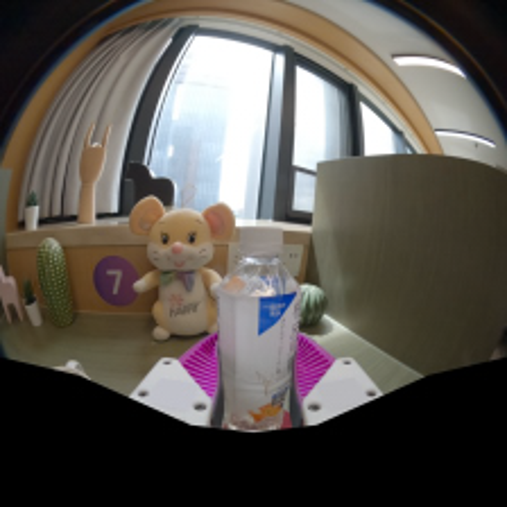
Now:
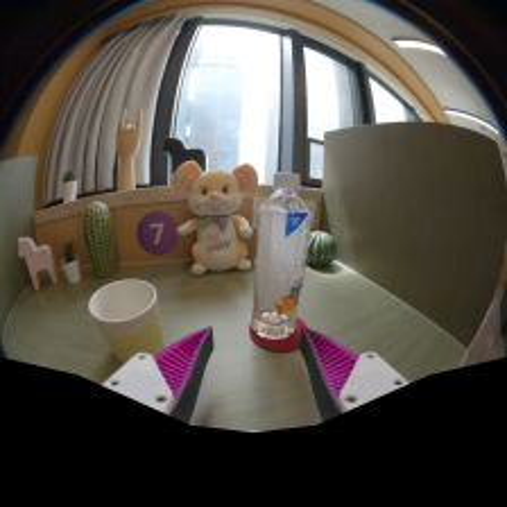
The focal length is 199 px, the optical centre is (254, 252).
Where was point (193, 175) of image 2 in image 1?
[154, 215]
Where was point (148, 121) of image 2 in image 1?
[121, 139]
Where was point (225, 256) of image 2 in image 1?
[192, 321]
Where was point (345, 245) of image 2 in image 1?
[336, 298]
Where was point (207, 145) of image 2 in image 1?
[187, 169]
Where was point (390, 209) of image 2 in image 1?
[396, 262]
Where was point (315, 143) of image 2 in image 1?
[301, 172]
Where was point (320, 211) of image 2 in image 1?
[307, 256]
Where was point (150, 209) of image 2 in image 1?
[106, 252]
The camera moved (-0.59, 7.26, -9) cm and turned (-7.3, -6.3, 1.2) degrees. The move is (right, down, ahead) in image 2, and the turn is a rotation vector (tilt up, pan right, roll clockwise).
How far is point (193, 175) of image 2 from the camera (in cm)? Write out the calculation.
In image 1: (154, 215)
Lens distortion: too large to triangulate
Depth by eye ≈ 41.2 cm
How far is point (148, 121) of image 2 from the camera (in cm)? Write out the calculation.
In image 1: (121, 139)
Lens distortion: too large to triangulate
Depth by eye ≈ 61.8 cm
